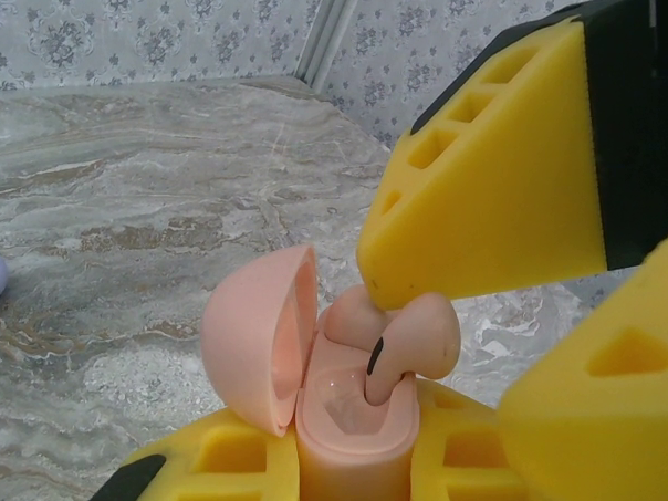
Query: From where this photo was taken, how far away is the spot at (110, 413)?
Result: 262 mm.
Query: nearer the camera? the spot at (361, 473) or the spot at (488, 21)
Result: The spot at (361, 473).
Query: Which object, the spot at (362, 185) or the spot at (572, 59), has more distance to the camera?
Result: The spot at (362, 185).
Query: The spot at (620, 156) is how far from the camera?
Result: 86 mm.
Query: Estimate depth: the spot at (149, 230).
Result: 375 mm.
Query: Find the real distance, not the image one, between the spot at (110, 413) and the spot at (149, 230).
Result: 162 mm.
